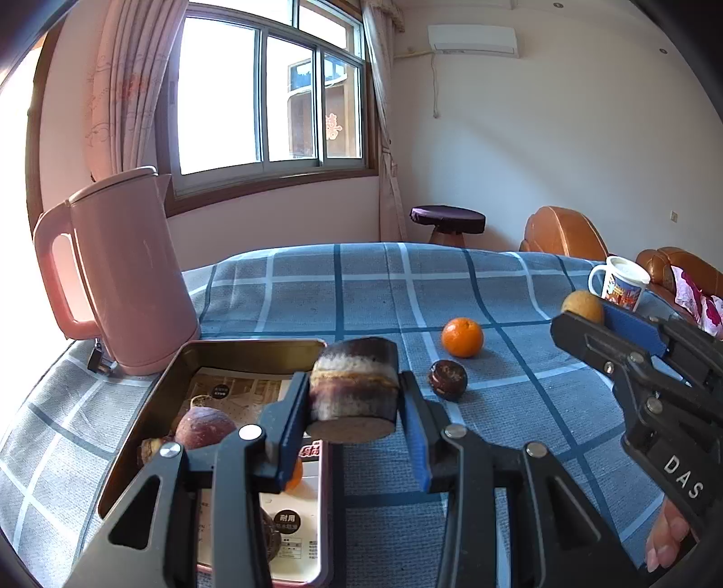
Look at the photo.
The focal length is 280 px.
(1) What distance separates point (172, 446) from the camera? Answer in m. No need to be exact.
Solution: I'd estimate 0.06 metres.
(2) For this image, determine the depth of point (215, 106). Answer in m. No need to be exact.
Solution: Close to 0.92 metres.
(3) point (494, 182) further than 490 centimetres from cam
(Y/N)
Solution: N
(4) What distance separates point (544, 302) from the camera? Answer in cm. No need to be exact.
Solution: It's 38 centimetres away.
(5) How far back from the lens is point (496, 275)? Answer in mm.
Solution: Close to 398 millimetres.
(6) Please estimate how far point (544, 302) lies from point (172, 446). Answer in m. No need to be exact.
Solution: Just about 0.49 metres.
